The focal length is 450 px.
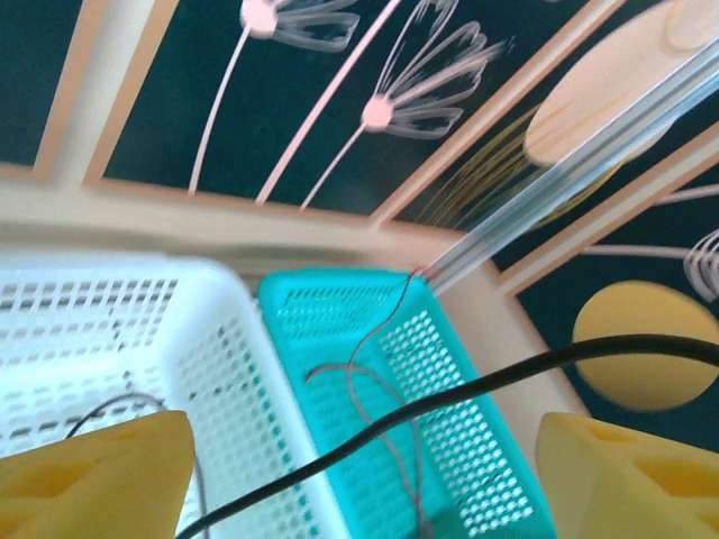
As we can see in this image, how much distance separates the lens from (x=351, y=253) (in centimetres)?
62.3

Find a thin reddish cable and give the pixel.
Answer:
(371, 332)

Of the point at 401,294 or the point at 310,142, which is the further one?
the point at 401,294

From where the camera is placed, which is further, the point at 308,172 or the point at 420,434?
the point at 420,434

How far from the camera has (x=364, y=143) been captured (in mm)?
431

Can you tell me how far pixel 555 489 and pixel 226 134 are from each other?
335 mm

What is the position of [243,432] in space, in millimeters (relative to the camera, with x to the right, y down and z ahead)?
(-90, 127, 349)

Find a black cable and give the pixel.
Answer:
(449, 399)

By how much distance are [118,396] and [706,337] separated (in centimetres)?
67.2

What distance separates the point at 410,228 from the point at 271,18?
0.39m

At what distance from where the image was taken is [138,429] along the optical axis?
3.19 inches

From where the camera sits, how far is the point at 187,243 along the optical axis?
44.3 cm

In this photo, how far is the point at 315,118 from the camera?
0.37 m

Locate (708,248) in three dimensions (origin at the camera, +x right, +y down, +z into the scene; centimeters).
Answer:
(44.7, -3.0, 56.0)

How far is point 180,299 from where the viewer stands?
0.36 meters

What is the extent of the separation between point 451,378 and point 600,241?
0.32 metres

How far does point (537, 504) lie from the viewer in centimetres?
46.6

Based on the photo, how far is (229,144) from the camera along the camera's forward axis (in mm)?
360

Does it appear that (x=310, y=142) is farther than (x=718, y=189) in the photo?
No
